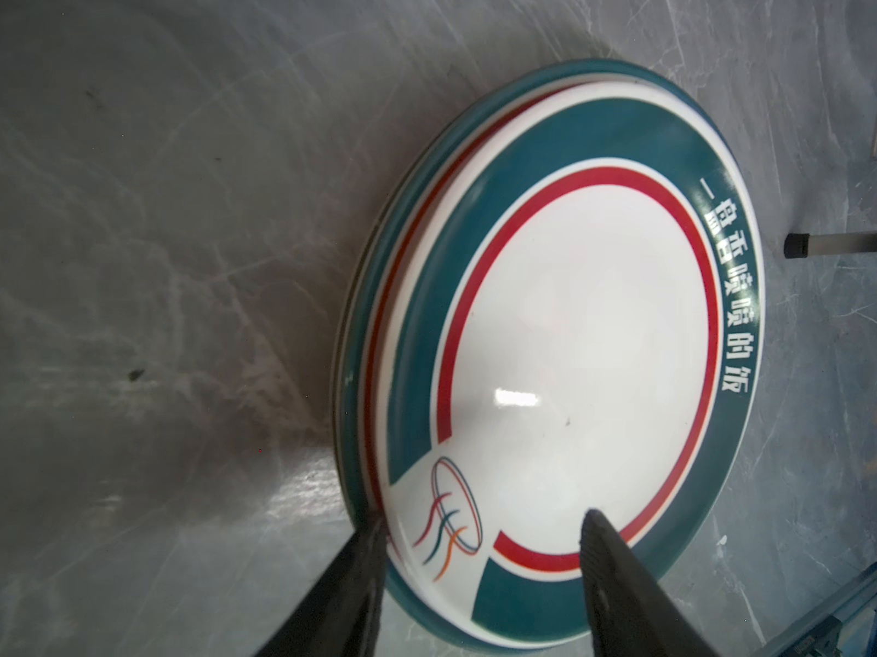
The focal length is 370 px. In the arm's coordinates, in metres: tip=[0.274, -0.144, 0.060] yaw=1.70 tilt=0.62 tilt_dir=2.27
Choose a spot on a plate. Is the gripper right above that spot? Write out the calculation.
Plate: pixel (548, 368)
Spot straight below the gripper: (457, 494)
Offset right in the picture ≈ 0.039 m
Offset up in the picture ≈ 0.029 m
Picture right, in the arm's axes = (cos(yaw), sin(yaw)) = (cos(1.70), sin(1.70)) = (-0.129, 0.992)
Picture up, in the arm's axes = (-sin(yaw), cos(yaw)) = (-0.992, -0.129)
Move = offset right × picture right + offset up × picture up = 0.039 × (-0.129, 0.992) + 0.029 × (-0.992, -0.129) = (-0.034, 0.035) m
Target = tip + move = (0.274, -0.144) + (-0.034, 0.035) = (0.240, -0.109) m
Length of the move = √((-0.034)² + 0.035²) = 0.049 m
Lined up (within 0.02 m)? 0.049 ≥ 0.02, so no
